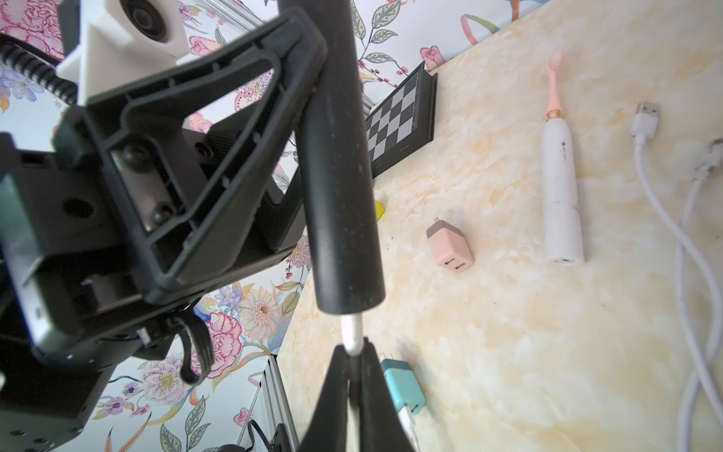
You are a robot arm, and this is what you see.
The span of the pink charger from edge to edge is 39 mm.
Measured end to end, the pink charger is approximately 59 mm.
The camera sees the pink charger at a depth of 268 mm.
